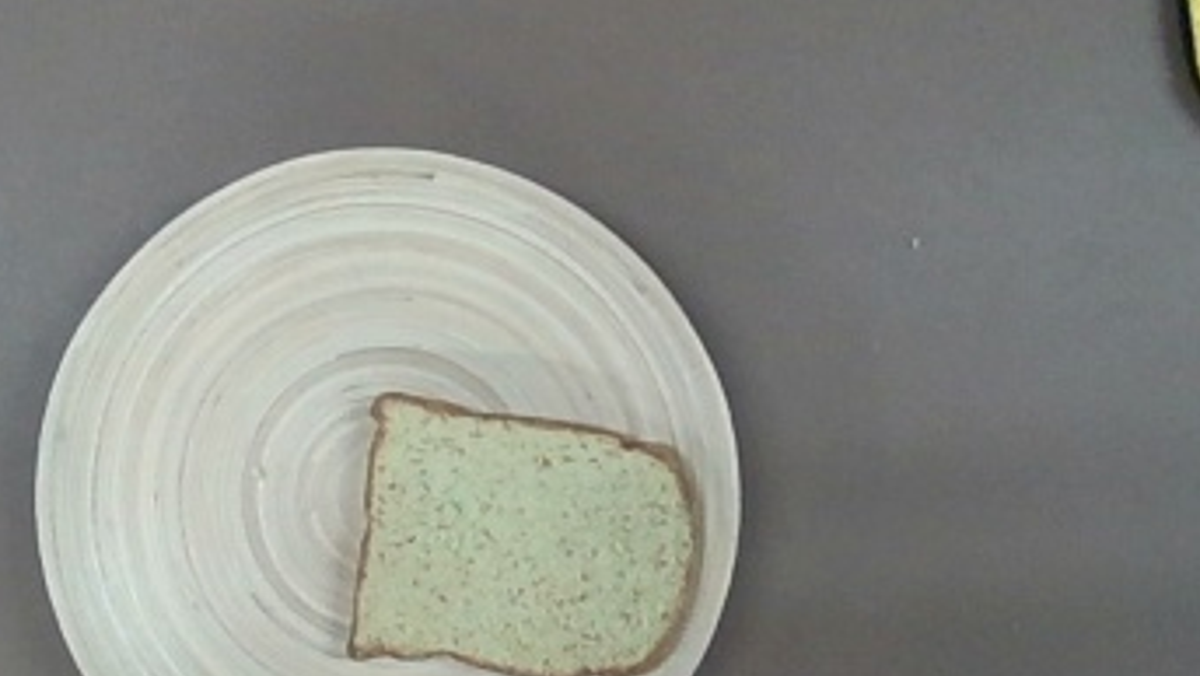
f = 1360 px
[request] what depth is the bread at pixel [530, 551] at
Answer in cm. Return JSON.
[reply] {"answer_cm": 58.4}
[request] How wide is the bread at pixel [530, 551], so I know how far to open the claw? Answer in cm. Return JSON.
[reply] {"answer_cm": 14.1}
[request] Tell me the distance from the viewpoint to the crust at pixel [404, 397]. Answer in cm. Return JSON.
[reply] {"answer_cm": 59.9}
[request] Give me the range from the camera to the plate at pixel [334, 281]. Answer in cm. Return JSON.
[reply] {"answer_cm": 60.1}
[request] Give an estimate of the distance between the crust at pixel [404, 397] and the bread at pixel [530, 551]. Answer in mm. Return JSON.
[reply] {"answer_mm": 87}
